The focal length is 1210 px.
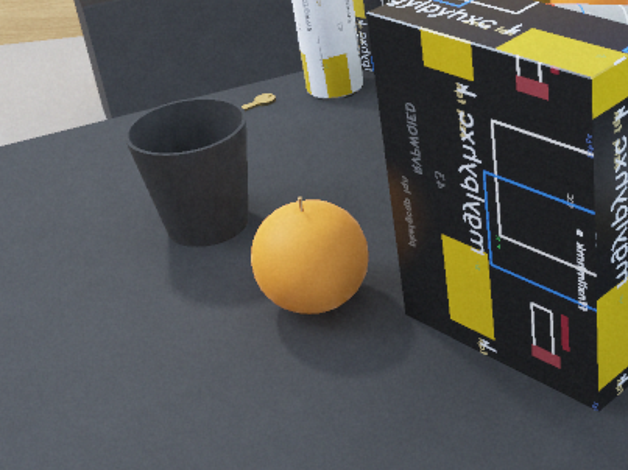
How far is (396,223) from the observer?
0.77m

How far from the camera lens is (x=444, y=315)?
2.558ft

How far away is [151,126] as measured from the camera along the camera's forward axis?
0.94 m

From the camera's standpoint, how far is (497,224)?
697 mm

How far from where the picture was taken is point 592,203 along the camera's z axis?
24.73 inches

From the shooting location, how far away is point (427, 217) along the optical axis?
0.74m

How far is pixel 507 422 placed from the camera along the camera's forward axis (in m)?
0.71

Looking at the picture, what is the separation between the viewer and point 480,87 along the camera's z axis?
0.65 m
